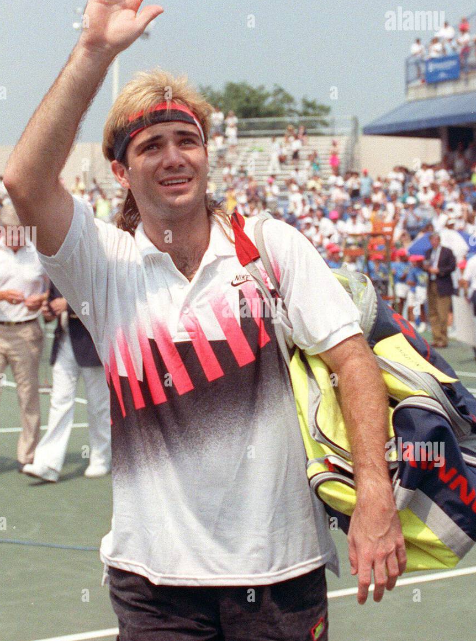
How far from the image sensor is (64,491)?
8.58 meters

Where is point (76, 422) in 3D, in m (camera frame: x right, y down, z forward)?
(-1.83, 1.15, 12.00)

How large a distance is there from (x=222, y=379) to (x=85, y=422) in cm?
940

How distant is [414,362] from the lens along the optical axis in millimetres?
2823

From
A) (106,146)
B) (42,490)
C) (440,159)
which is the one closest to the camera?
(106,146)

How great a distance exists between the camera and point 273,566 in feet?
9.25

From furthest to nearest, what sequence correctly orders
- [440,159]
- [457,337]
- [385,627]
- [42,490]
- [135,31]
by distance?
[440,159]
[457,337]
[42,490]
[385,627]
[135,31]

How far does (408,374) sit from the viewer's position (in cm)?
274

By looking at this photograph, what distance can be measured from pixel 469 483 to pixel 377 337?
0.47 meters

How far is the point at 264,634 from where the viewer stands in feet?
9.29

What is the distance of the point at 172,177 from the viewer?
2865mm

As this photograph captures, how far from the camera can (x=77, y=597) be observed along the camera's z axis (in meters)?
5.95

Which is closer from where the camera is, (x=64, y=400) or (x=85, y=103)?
(x=85, y=103)

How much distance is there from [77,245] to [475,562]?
4512mm

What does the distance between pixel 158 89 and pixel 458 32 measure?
3660 centimetres

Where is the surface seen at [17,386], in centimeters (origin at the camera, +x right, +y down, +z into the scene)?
(-193, 58, 927)

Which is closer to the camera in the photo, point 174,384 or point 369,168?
point 174,384

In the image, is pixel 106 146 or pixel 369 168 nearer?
pixel 106 146

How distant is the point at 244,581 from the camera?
9.19ft

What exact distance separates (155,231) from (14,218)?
6.31 meters

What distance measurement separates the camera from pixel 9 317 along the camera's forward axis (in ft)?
30.2

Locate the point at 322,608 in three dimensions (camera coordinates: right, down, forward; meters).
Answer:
(0.24, 0.81, 2.97)

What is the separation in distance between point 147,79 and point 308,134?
38.8 meters
